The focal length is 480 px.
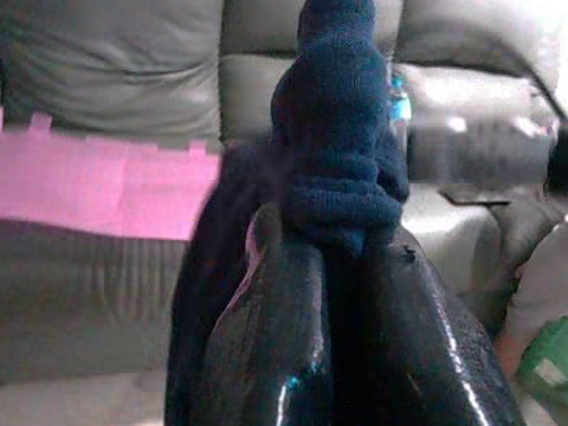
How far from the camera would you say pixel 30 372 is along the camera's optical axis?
902mm

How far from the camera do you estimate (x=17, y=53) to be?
1.06 m

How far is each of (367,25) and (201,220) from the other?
2.71 inches

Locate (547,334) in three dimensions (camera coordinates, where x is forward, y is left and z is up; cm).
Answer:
(122.2, -68.6, -31.6)

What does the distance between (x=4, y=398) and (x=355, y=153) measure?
1073 mm

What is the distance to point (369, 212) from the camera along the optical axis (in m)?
0.08

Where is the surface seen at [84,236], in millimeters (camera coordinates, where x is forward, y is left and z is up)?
(761, 316, -37)

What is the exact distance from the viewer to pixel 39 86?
3.515 ft

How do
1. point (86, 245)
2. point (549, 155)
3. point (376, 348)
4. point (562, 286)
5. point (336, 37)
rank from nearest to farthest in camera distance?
point (376, 348), point (336, 37), point (549, 155), point (86, 245), point (562, 286)

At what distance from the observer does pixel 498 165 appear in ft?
0.99

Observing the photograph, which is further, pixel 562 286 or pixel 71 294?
pixel 562 286

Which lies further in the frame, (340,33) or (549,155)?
(549,155)

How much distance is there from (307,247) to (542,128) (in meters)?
0.29

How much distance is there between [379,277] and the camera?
0.07 metres

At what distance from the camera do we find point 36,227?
733 millimetres

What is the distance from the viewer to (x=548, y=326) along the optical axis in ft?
3.96

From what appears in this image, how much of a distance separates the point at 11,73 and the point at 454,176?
1.09 m

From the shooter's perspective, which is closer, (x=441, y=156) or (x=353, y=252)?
(x=353, y=252)

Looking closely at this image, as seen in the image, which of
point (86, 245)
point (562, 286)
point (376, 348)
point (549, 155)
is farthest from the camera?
point (562, 286)

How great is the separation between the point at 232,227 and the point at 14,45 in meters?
1.18

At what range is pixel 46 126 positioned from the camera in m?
0.99

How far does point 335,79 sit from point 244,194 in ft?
0.12

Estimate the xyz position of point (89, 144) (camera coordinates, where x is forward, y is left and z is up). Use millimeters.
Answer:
(1012, 413, 144)
